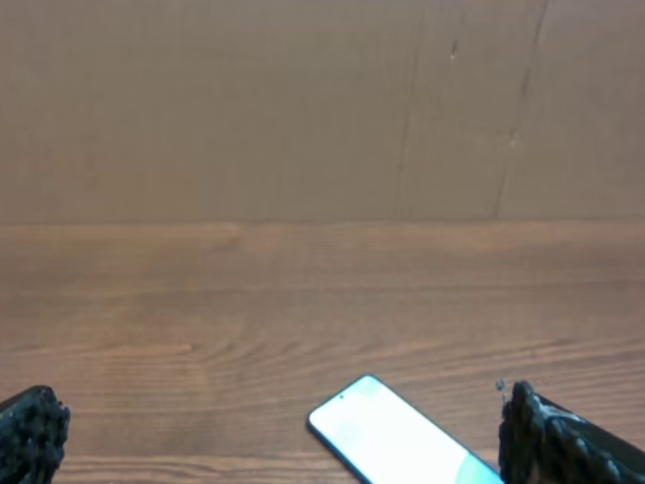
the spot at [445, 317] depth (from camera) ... 49cm.
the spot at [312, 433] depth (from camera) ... 36cm.
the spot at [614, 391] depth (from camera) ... 41cm.
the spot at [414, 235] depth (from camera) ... 64cm.
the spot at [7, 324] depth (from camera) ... 45cm.
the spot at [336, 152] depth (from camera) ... 63cm.
